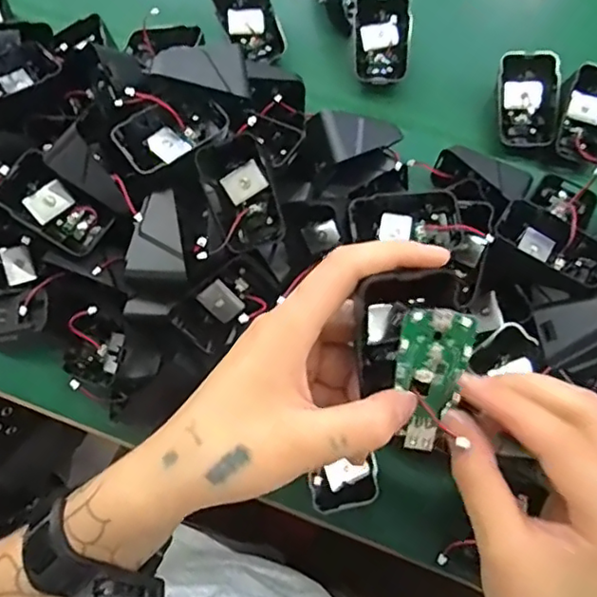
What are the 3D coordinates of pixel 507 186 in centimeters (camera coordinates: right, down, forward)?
(14.8, -7.9, 41.2)

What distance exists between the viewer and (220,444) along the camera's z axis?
243 millimetres

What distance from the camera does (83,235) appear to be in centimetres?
41.0

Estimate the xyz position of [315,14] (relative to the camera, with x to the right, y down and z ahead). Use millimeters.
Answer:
(15, -250, 510)

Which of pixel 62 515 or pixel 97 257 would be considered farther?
pixel 97 257

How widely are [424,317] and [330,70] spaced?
1.067ft

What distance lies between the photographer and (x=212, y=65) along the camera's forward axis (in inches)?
15.37

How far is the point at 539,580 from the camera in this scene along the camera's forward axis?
0.242 m

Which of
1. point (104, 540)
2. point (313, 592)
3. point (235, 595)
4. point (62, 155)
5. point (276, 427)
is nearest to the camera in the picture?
point (276, 427)

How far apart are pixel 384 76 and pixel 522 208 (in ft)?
0.561

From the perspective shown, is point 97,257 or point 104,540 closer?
point 104,540

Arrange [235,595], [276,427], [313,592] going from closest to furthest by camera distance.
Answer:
[276,427], [235,595], [313,592]

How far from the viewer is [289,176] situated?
0.428 m

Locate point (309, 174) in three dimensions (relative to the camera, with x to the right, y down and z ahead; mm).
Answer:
(8, -91, 428)

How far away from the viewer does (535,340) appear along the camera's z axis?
37.0 centimetres

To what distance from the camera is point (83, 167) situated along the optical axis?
1.229ft

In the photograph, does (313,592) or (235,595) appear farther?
(313,592)

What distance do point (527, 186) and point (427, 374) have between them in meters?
0.223

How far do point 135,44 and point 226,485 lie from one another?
37.7 centimetres

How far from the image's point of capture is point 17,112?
40.8 cm

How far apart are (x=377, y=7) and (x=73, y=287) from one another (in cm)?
31.8

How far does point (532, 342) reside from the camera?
0.369m

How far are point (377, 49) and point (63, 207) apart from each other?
0.894ft
